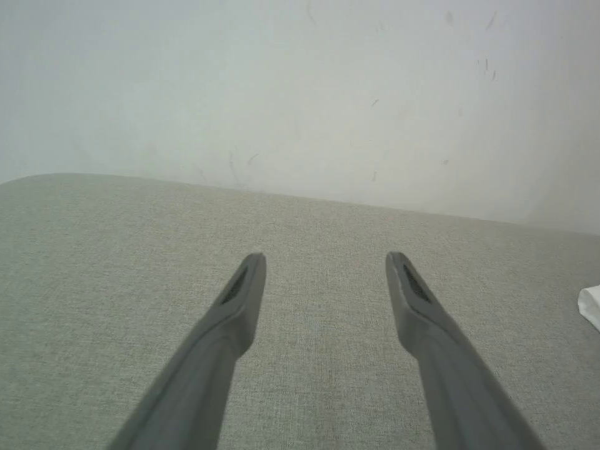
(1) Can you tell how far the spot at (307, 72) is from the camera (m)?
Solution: Depth: 0.466 m.
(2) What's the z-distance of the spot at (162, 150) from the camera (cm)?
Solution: Close to 56.3 cm.
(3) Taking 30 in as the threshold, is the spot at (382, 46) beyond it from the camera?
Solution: no
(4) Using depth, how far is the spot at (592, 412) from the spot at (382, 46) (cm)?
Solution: Roughly 47.6 cm in a straight line.
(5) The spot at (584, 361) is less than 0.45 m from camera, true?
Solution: yes
